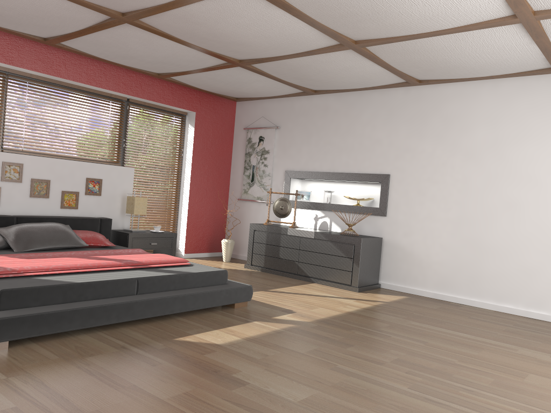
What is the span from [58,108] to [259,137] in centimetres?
277

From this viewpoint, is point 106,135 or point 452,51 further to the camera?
point 106,135

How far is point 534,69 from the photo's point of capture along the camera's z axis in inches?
176

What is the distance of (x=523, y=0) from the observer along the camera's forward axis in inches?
120

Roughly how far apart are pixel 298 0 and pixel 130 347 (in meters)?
2.56

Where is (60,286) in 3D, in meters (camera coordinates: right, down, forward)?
(-1.36, 0.50, 3.01)

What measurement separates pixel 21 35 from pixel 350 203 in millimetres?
4213

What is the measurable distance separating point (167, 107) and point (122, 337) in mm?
4240

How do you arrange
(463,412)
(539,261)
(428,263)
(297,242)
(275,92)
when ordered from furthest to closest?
(275,92) > (297,242) > (428,263) > (539,261) > (463,412)

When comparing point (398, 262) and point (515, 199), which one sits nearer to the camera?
point (515, 199)

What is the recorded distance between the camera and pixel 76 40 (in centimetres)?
474

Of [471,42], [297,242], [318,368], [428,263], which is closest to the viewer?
[318,368]

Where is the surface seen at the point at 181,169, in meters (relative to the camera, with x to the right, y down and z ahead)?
(-1.38, -0.55, 6.96)

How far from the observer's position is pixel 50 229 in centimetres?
452

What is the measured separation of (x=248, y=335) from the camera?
3319 mm

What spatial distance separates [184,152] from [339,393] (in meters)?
5.11

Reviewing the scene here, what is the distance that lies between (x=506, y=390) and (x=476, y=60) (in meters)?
2.81

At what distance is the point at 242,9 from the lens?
11.7 feet

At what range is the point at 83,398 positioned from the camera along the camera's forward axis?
84.2 inches

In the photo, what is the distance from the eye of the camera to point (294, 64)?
4882mm

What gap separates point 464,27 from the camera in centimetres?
358

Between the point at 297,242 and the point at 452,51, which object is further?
the point at 297,242

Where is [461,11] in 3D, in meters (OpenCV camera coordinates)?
(1.27, -1.34, 3.26)
